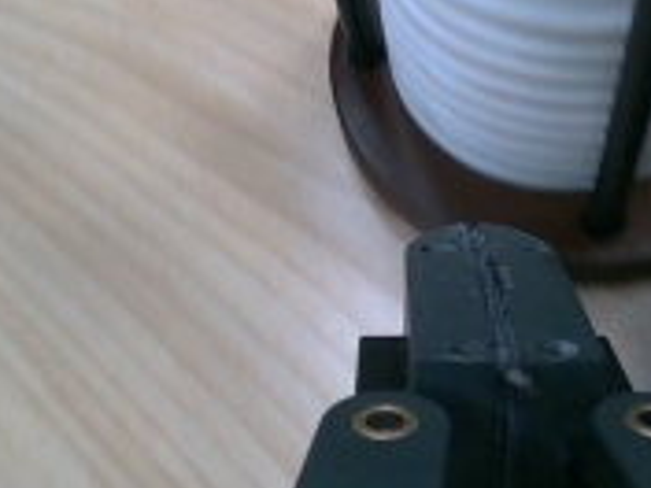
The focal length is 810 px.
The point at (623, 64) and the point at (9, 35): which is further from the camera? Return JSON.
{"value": "point at (9, 35)"}
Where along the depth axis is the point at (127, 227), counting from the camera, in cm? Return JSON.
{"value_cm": 18.2}
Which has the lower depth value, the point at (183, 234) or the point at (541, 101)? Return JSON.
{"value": "point at (541, 101)"}
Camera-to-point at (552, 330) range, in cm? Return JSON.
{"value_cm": 7.9}
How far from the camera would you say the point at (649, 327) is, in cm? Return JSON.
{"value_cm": 14.9}
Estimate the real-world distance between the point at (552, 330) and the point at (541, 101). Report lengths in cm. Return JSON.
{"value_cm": 6.3}
